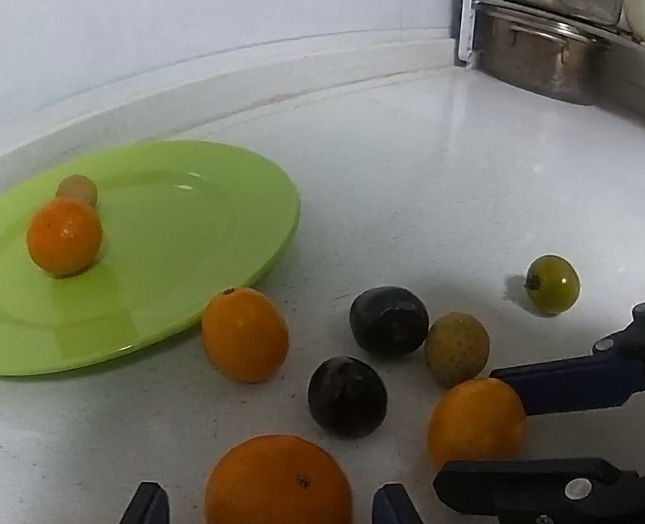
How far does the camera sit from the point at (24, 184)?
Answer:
around 283 mm
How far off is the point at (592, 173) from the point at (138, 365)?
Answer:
around 395 mm
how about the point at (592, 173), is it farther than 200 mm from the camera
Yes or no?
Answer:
yes
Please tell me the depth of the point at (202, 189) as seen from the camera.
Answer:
around 281 mm
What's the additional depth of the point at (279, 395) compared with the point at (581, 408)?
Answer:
around 31 mm
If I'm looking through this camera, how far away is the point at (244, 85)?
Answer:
around 428 mm
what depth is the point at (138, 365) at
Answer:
around 176 mm
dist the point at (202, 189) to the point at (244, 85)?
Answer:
around 193 mm
